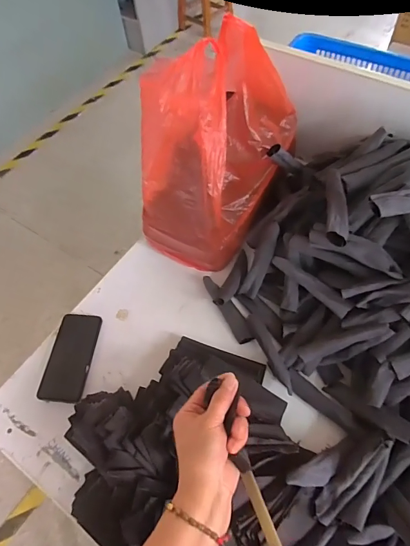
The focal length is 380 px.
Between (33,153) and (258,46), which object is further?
(33,153)

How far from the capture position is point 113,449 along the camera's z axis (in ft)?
1.779

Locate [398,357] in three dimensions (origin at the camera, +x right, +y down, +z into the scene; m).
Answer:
(0.295, 0.128, 0.573)

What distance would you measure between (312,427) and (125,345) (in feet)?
1.192

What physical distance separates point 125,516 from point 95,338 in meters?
0.309

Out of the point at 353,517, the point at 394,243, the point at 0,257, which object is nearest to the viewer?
the point at 353,517

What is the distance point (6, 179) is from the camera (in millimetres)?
2265

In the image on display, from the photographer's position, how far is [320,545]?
0.513m

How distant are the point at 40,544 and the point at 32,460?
78.2 cm

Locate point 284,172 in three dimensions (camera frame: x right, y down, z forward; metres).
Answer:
(0.162, -0.204, 0.764)

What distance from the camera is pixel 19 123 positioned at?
7.345ft

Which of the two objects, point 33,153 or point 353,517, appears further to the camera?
point 33,153

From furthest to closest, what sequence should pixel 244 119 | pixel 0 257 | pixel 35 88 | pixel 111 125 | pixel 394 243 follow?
1. pixel 111 125
2. pixel 35 88
3. pixel 0 257
4. pixel 244 119
5. pixel 394 243

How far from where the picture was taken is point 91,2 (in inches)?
88.36

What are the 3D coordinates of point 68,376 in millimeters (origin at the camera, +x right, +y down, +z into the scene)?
(-248, 188, 681)

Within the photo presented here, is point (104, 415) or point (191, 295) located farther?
point (191, 295)

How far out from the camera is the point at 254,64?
24.64 inches

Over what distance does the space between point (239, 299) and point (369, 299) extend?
245mm

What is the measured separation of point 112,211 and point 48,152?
53.5 centimetres

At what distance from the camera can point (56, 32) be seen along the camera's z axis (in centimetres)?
215.2

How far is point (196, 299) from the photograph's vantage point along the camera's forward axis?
74.8 centimetres

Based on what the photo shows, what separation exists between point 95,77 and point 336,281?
2391 mm

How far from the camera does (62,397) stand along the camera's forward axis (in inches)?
26.31
